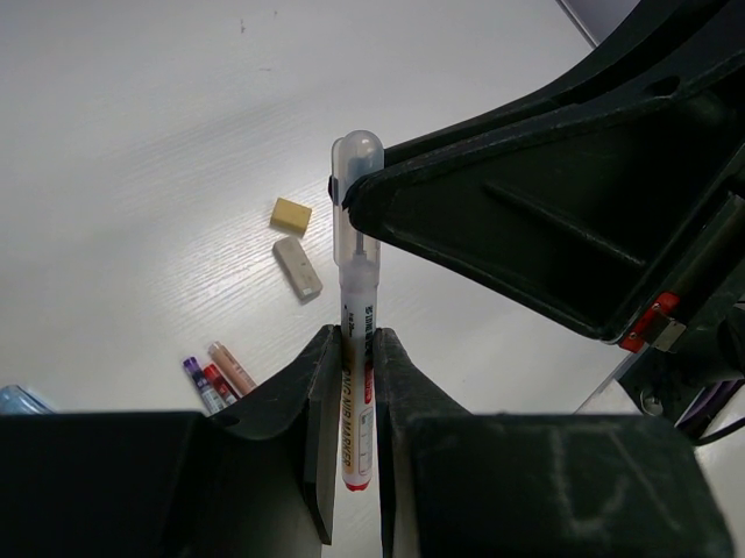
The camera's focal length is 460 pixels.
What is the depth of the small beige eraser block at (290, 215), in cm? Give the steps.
True span ~ 3.1 cm
Endpoints: (274, 210), (308, 222)
Apparent span = sqrt((308 - 274)**2 + (222 - 210)**2) = 36 px
Distance from the camera = focal length * true span / apparent span = 460 * 3.1 / 36 = 39.6 cm
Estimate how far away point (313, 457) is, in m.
0.080
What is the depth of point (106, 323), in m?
0.336
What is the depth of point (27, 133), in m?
0.360
